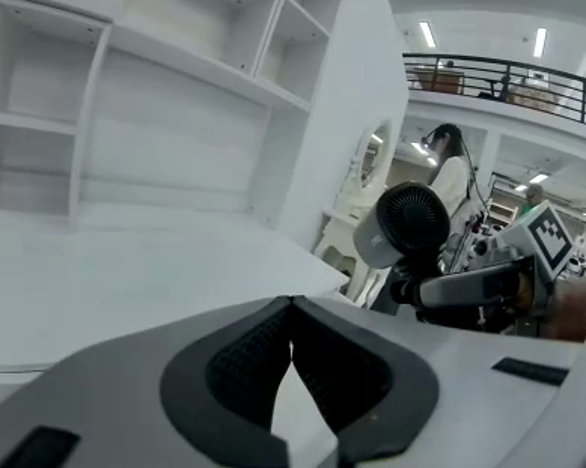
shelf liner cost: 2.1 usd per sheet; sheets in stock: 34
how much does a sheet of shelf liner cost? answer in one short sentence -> a sheet of shelf liner costs 2.1 usd.
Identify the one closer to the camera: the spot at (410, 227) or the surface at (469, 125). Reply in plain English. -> I'd say the spot at (410, 227).
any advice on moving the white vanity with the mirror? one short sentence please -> lift it by its solid base with help, and don't pull on the mirror.
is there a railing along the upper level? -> yes, there is
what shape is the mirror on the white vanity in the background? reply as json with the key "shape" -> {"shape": "oval"}
